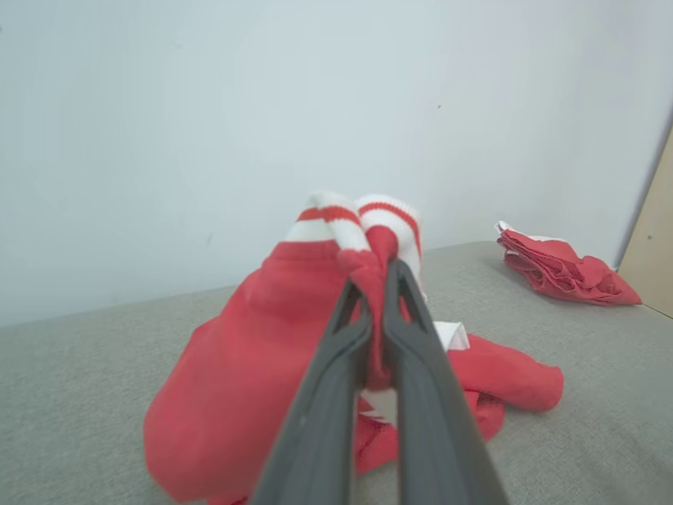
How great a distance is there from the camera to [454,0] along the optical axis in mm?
648

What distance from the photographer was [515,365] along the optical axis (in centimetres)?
29.3

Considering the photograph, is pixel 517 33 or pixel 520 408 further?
pixel 517 33

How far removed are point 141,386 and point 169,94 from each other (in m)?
0.376

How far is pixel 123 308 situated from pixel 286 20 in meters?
0.419

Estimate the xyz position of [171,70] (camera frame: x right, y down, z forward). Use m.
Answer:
(-0.199, -0.221, 0.506)

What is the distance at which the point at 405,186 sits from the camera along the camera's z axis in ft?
2.430

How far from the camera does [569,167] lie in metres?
0.955

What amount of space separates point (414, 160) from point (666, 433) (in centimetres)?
55.3

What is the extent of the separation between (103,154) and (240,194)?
0.574 feet

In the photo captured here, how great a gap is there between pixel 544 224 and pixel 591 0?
502 mm

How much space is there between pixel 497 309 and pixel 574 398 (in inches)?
5.21

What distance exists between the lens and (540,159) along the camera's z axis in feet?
2.921

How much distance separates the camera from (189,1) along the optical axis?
1.605ft

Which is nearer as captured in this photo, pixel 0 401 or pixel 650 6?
pixel 0 401

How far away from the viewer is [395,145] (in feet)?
2.290

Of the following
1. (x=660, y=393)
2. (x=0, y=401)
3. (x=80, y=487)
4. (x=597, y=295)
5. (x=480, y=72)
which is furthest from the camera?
(x=480, y=72)

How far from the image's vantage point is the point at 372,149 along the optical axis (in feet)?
2.225

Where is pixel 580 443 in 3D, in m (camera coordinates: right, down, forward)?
(0.182, 0.143, 0.276)

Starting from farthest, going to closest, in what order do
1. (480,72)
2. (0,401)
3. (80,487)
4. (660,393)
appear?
(480,72), (660,393), (0,401), (80,487)

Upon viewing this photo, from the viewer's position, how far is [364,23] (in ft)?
1.950

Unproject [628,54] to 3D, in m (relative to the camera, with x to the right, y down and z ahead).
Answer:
(0.673, -0.459, 0.855)

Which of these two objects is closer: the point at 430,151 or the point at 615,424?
the point at 615,424
